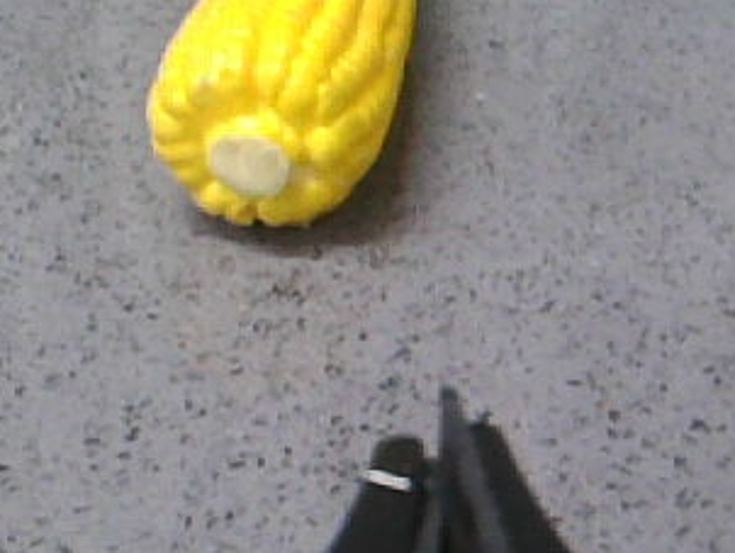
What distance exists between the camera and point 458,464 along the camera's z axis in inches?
4.13

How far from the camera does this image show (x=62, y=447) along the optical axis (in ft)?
0.693

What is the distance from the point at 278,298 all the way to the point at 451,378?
42mm

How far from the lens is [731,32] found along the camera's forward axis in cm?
35.6

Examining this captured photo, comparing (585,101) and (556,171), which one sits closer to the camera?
(556,171)

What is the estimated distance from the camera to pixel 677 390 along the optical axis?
8.79 inches

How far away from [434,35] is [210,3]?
4.09 inches

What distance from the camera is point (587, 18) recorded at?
0.364 metres

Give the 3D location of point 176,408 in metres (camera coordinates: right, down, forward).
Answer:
(-0.034, 0.023, 0.219)

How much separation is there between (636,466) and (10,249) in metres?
0.138

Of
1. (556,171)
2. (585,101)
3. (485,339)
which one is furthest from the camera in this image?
(585,101)

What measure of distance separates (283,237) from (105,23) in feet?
0.424

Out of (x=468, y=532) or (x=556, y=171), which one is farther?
(x=556, y=171)

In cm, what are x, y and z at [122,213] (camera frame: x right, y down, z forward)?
(-5.5, -1.4, 27.1)

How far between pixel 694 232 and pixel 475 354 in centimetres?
6.7

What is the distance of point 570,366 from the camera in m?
0.229

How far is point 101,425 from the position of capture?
0.216m

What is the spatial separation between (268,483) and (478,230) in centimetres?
8.7

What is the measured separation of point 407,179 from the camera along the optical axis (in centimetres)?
28.5

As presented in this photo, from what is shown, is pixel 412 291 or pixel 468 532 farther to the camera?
pixel 412 291

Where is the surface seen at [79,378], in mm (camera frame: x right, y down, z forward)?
(-53, 19, 225)

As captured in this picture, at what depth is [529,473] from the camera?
0.676 feet

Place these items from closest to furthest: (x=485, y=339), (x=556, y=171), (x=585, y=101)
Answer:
(x=485, y=339)
(x=556, y=171)
(x=585, y=101)
